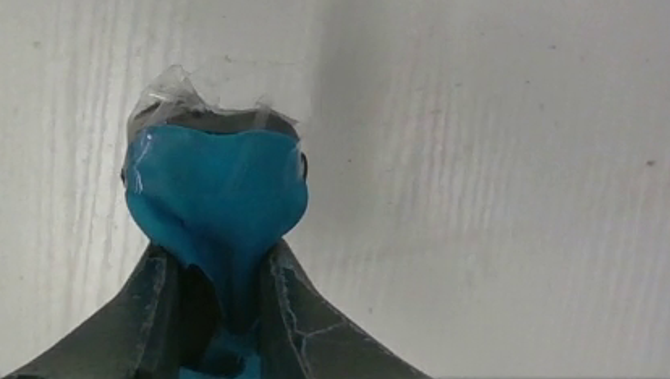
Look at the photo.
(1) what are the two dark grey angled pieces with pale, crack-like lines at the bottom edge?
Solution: they look like the fingers of the gripper.
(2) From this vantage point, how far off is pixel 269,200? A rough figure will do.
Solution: 127 millimetres.
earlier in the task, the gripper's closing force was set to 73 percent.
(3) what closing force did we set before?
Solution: 73 percent
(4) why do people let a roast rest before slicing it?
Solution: resting helps the meat hold on to more of its juices when it's cut.
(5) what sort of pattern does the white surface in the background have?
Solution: it has faint streaky lines like wood grain, with a few tiny dark specks.
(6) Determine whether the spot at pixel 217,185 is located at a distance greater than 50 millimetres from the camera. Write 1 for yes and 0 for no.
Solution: 1
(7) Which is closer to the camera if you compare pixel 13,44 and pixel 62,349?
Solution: Pixel 62,349.
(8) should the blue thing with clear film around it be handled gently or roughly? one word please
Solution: gently
